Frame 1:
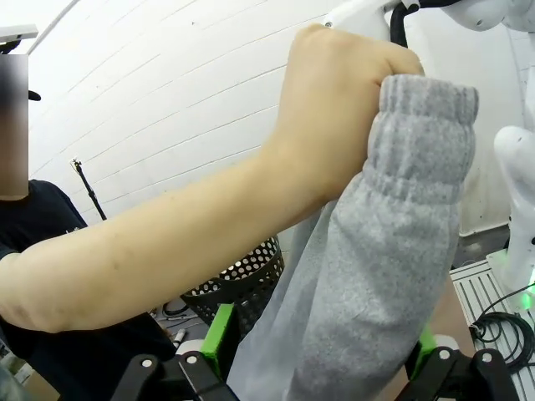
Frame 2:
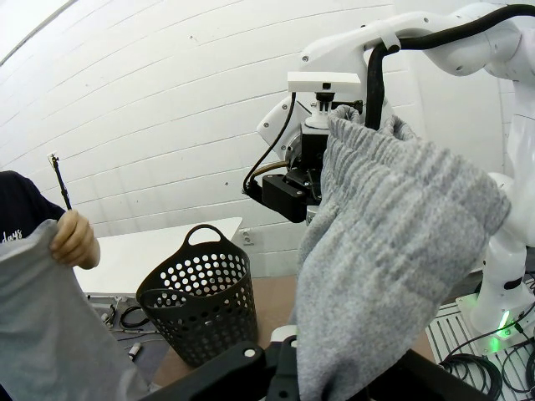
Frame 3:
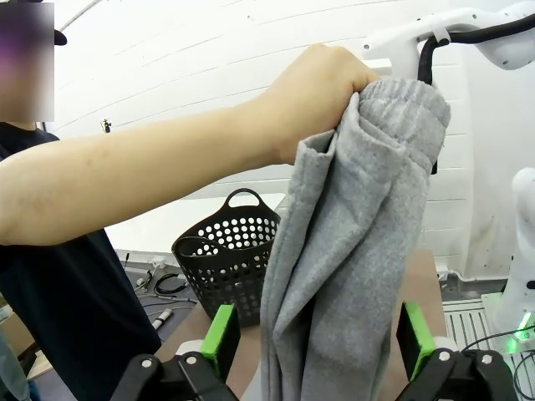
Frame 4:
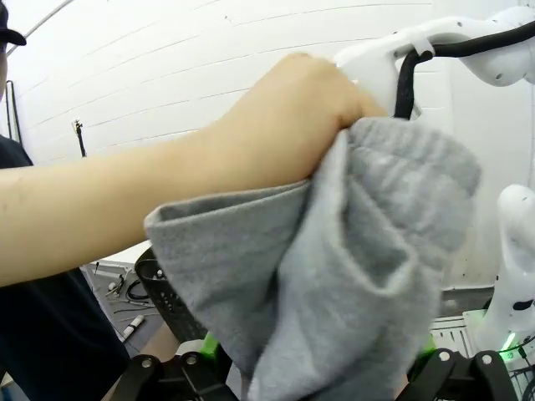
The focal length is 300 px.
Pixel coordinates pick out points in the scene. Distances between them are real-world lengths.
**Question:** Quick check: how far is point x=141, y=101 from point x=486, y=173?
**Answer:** 7.0 feet

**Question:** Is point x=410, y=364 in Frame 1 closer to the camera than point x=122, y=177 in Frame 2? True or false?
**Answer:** True

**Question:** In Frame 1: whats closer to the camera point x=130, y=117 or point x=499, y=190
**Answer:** Point x=499, y=190

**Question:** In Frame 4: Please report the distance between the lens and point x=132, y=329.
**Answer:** 6.3 feet

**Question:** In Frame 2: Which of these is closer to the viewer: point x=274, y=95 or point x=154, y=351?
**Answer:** Point x=274, y=95

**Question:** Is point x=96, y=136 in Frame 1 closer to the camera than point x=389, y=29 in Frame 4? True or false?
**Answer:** False

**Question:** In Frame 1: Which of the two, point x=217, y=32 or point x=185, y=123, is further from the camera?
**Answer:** Point x=185, y=123

